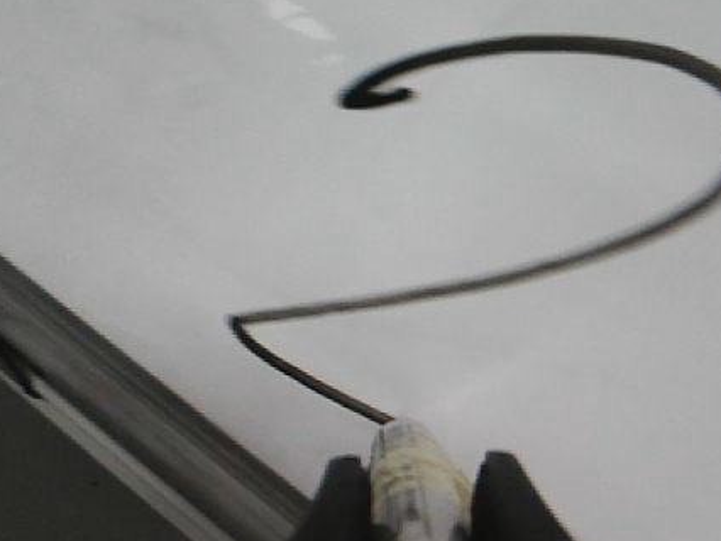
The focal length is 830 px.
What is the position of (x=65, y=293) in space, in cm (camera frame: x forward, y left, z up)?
(22.1, 7.5, -0.6)

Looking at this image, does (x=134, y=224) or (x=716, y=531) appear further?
(x=134, y=224)

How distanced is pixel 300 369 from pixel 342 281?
0.023m

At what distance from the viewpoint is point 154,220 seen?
8.32 inches

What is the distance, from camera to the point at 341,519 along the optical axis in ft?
0.304

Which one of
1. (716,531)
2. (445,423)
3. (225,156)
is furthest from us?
(225,156)

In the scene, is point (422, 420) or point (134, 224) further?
point (134, 224)

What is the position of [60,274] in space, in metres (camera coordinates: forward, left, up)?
(0.222, 0.077, -0.001)

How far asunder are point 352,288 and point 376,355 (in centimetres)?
1.7

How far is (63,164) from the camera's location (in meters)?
0.223

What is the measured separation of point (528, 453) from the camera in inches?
6.95

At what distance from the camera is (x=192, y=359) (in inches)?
8.10

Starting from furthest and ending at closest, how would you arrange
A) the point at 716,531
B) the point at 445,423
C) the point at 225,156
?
the point at 225,156, the point at 445,423, the point at 716,531

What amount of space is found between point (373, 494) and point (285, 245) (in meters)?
0.104

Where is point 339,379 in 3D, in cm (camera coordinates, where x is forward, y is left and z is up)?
(19.2, 0.5, -2.5)

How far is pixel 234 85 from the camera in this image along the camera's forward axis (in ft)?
0.681

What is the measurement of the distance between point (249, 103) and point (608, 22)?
0.086 m

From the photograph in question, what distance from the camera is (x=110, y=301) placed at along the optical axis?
0.708ft

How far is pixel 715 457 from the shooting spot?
16.3 centimetres

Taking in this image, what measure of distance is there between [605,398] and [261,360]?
8.0cm

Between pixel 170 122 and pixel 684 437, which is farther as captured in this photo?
pixel 170 122

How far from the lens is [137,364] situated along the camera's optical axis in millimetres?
211

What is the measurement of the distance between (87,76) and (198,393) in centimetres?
8.7
